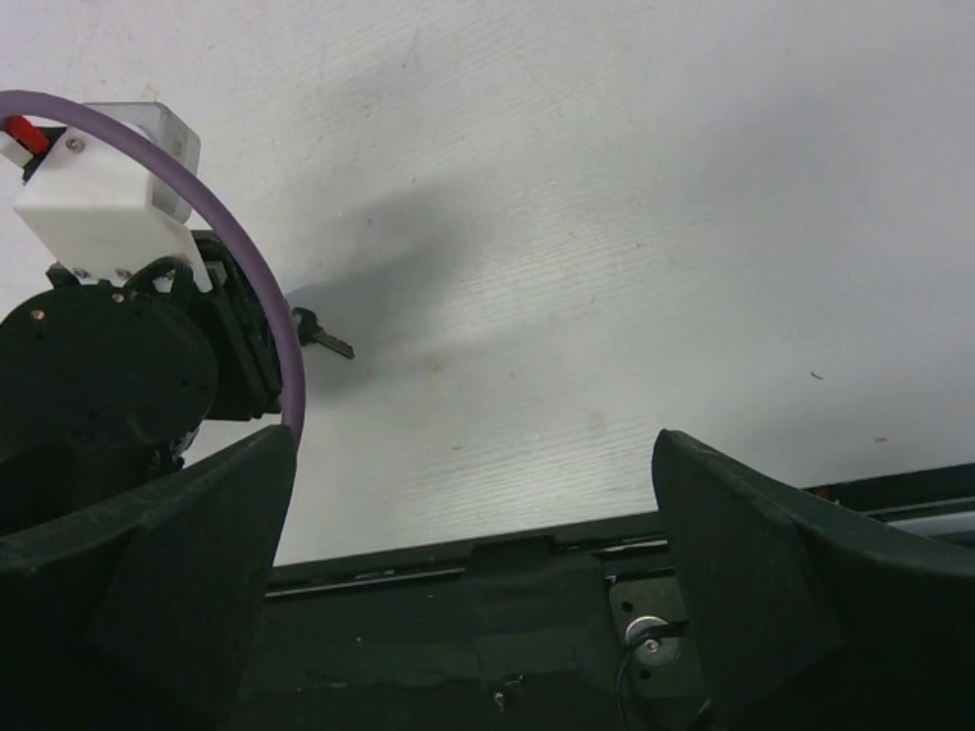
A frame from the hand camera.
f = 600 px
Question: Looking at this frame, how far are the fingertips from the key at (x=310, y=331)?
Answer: 26.6 centimeters

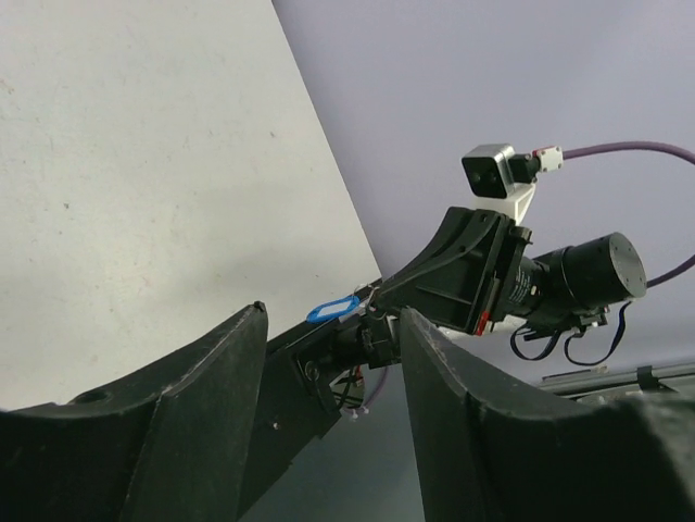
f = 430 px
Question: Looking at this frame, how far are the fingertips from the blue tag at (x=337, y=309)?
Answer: 16.8 centimeters

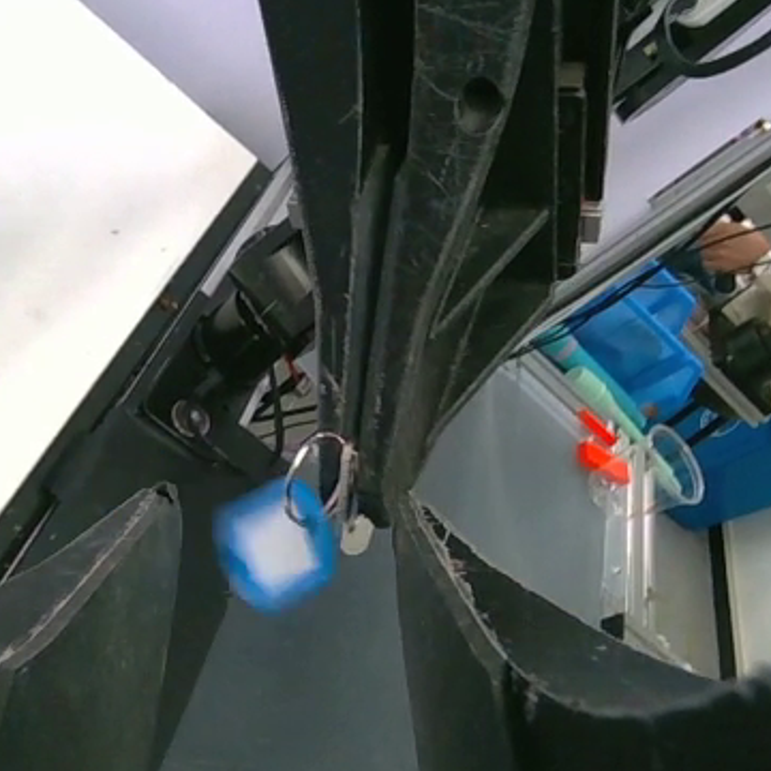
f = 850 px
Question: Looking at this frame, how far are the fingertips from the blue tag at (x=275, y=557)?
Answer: 1.7 centimeters

